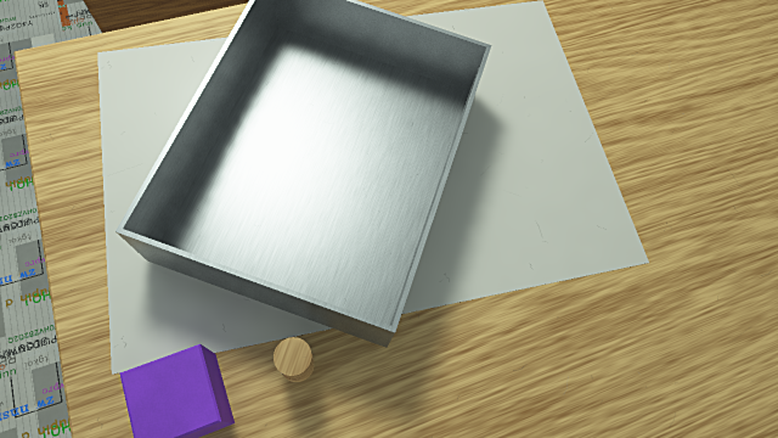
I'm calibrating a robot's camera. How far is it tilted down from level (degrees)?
68
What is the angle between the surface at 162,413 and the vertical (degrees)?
90
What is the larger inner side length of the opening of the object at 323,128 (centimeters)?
22.5
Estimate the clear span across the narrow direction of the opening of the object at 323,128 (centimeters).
17.7
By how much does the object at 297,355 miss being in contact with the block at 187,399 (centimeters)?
3.8
